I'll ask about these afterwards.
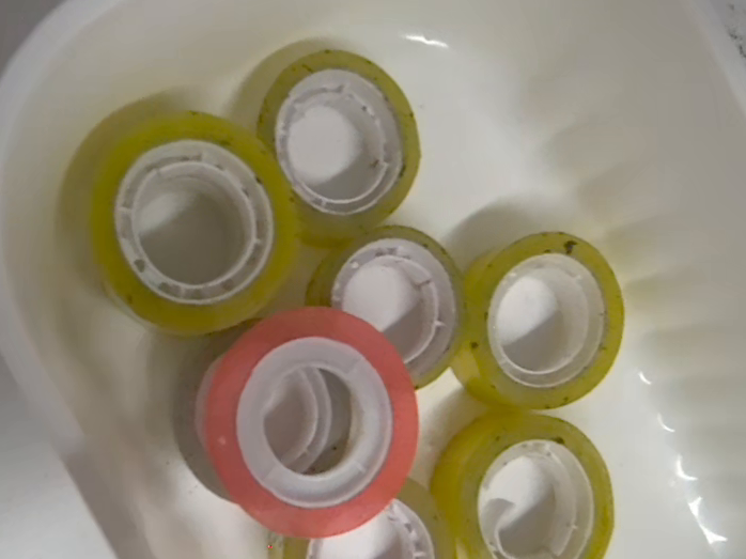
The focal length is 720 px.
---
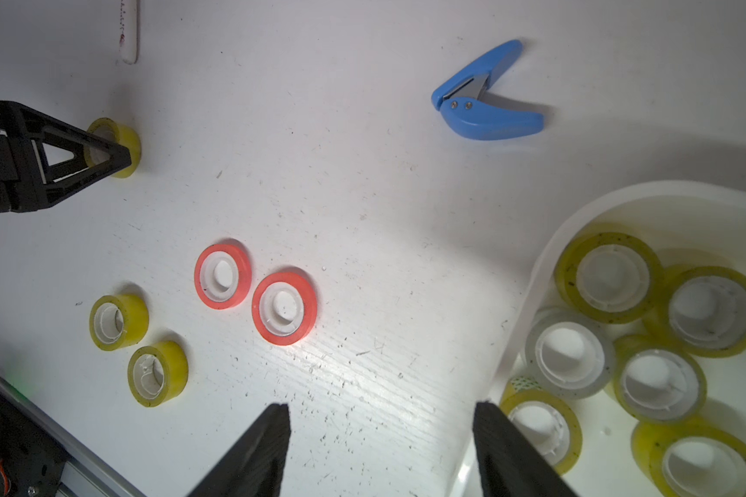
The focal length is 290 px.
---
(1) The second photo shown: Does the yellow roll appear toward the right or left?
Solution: Left.
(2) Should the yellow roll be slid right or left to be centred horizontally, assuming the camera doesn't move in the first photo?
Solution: Left.
